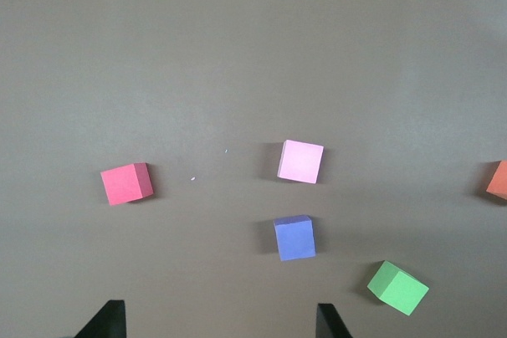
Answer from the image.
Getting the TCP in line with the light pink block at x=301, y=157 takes 106 millimeters to the right and 93 millimeters up.
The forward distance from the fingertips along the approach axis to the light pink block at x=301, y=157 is 370 millimeters.
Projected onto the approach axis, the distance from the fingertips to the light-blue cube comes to 370 millimeters.
